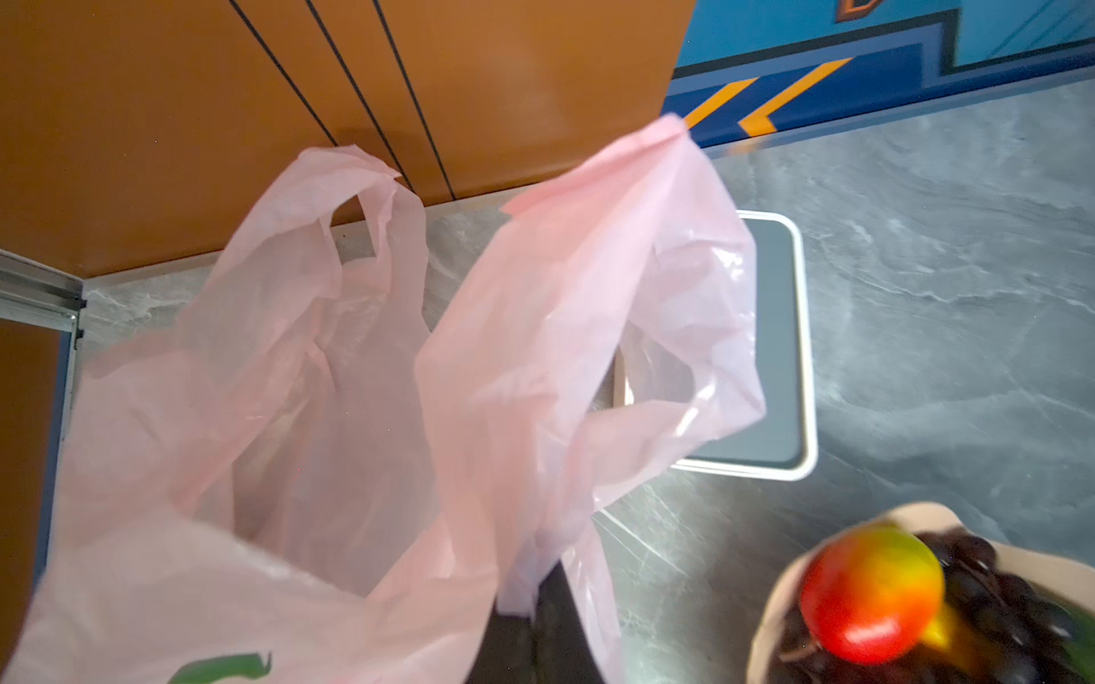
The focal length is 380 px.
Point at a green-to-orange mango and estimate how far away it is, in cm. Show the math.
Position in the image: (872, 585)
Endpoints: (831, 652), (909, 533)
Size in the image = √((909 - 831)² + (652 - 533)²) = 142 px
Real size ≈ 7.8 cm
Distance = focal length · real size / size in the image = 380 · 7.8 / 142 = 20.9 cm
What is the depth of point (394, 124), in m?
0.300
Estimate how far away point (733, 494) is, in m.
0.304
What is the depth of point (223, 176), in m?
0.307
